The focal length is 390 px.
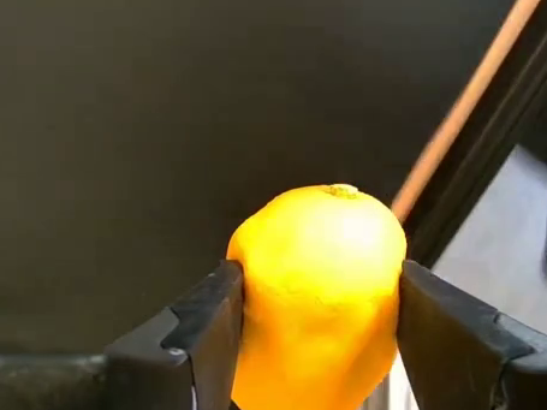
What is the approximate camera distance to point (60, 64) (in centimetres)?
14.1

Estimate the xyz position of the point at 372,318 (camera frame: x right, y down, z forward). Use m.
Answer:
(0.023, 0.026, 0.091)

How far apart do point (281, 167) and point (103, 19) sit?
0.090 metres

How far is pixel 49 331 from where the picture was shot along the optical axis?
0.198 m

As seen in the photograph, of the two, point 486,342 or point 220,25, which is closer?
point 486,342

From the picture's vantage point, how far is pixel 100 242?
17.9 centimetres

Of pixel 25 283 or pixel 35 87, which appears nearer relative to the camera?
pixel 35 87

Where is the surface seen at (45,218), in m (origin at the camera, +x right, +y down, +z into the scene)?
(-0.100, 0.006, 0.168)

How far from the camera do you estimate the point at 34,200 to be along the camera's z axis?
0.163 metres

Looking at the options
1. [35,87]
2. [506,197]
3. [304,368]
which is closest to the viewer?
[304,368]

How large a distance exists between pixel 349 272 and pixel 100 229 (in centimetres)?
12.9

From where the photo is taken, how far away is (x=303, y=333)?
0.297ft

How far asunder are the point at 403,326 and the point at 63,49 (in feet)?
0.471

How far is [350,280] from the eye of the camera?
0.089 meters

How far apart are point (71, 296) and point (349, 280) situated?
6.18 inches

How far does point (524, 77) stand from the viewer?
17.7 centimetres

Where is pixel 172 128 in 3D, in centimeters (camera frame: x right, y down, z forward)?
(-4.2, -3.2, 16.0)

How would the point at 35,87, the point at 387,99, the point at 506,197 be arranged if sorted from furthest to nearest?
the point at 506,197, the point at 387,99, the point at 35,87

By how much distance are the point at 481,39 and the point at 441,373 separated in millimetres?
152

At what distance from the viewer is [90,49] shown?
5.55 inches

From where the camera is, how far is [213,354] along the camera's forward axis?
71 millimetres

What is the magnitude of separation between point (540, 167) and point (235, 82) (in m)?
0.164

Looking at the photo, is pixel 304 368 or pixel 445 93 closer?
pixel 304 368
